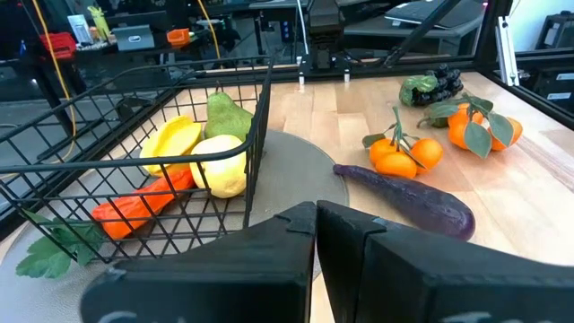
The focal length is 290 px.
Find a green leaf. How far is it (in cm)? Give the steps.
Location: (477, 135)
Edge pixels: (465, 131), (490, 147)
Apparent size = √((490 - 465)² + (147 - 131)²) = 30 px
Actual size ≈ 3.5 cm
Depth = focal length × actual size / apparent size = 290 × 3.5 / 30 = 33.8 cm
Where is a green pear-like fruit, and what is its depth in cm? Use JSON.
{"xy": [228, 117], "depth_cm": 36.8}
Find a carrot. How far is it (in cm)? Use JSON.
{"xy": [130, 205], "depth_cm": 29.2}
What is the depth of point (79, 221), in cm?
25.9
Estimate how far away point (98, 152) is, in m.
0.45
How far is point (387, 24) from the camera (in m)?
0.93
